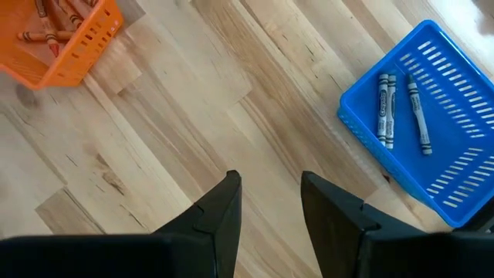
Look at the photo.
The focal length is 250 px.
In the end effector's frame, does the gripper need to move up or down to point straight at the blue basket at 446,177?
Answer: Down.
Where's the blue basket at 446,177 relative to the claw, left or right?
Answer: Right.
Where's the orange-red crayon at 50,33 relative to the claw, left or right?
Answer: Left.
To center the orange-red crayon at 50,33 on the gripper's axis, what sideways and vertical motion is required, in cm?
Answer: Left 21.5cm, then up 6.8cm.
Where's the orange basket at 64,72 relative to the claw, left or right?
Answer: Left.
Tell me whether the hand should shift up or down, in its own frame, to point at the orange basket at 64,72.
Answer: Up.
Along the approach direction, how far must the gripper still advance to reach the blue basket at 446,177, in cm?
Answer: 13.4cm.
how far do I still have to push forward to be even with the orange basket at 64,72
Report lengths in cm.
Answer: 13.2cm.
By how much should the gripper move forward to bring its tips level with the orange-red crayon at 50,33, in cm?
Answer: 17.5cm.
